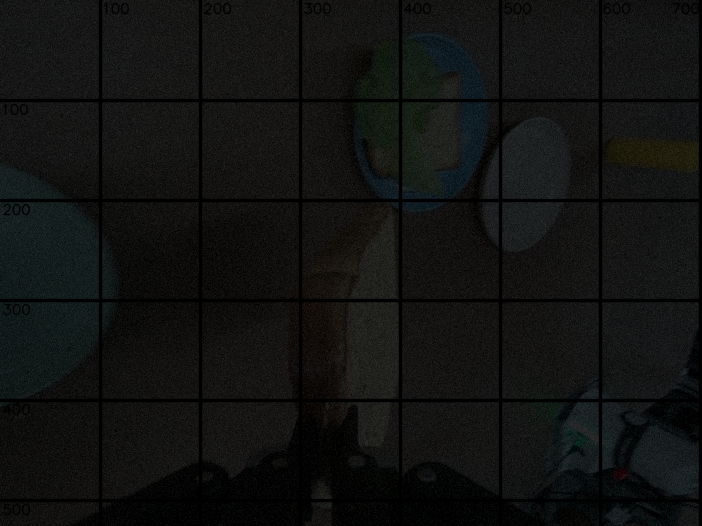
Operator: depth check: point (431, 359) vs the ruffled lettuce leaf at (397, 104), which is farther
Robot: Point (431, 359)
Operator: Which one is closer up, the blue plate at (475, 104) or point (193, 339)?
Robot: Point (193, 339)
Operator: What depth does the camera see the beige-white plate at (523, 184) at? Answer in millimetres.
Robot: 663 millimetres
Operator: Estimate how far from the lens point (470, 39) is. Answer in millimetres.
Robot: 530 millimetres
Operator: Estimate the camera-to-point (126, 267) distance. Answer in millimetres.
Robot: 386 millimetres
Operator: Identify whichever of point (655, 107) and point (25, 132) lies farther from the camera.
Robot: Point (655, 107)
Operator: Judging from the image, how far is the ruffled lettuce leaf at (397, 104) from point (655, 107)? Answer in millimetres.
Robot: 687 millimetres
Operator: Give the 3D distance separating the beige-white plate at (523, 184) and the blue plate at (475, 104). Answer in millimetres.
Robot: 181 millimetres
